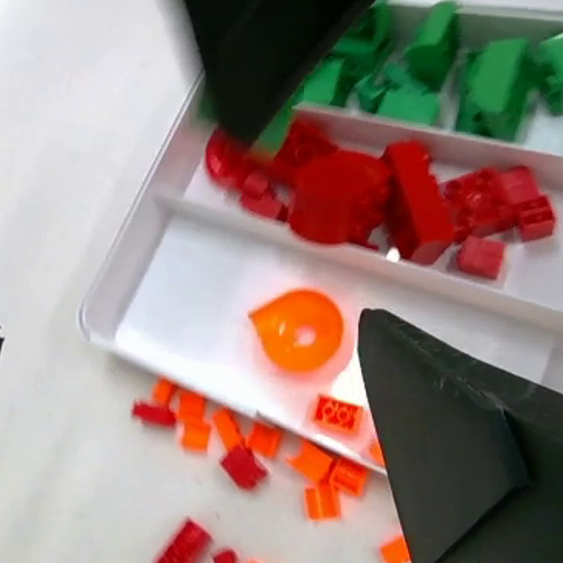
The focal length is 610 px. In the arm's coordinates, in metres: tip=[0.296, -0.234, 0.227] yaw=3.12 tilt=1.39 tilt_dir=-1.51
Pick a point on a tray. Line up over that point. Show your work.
Tray: pixel (193, 295)
Spot straight below the gripper: (335, 447)
Offset right in the picture ≈ -0.084 m
Offset up in the picture ≈ 0.105 m
Picture right, in the arm's axes = (cos(yaw), sin(yaw)) = (cos(3.12), sin(3.12)) = (-1.000, 0.022)
Picture up, in the arm's axes = (-sin(yaw), cos(yaw)) = (-0.022, -1.000)
Move = offset right × picture right + offset up × picture up = -0.084 × (-1.000, 0.022) + 0.105 × (-0.022, -1.000) = (0.082, -0.107) m
Goal = tip + move = (0.296, -0.234) + (0.082, -0.107) = (0.378, -0.341) m
Length of the move = √(0.082² + (-0.107)²) = 0.135 m
Already lined up (within 0.02 m)? 0.135 ≥ 0.02, so no
